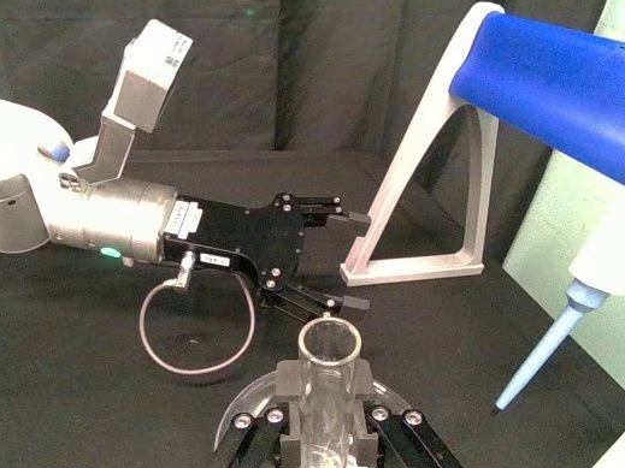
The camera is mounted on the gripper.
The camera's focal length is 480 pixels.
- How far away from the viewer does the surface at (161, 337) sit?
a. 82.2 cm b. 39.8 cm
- b
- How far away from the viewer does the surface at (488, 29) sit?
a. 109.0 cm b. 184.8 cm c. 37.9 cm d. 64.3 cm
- c
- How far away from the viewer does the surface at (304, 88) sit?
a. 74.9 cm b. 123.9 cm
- a
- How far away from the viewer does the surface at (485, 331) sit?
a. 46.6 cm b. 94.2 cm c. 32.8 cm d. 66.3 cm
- a
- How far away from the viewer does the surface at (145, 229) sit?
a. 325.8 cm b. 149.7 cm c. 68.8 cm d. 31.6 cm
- d
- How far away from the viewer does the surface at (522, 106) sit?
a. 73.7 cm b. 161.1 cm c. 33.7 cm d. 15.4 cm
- c
